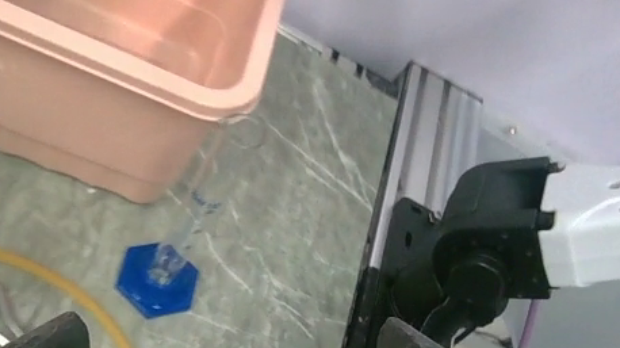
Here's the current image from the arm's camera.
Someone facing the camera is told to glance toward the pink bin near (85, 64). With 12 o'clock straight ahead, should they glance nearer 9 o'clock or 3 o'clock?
3 o'clock
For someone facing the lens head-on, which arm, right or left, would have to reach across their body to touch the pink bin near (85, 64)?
left
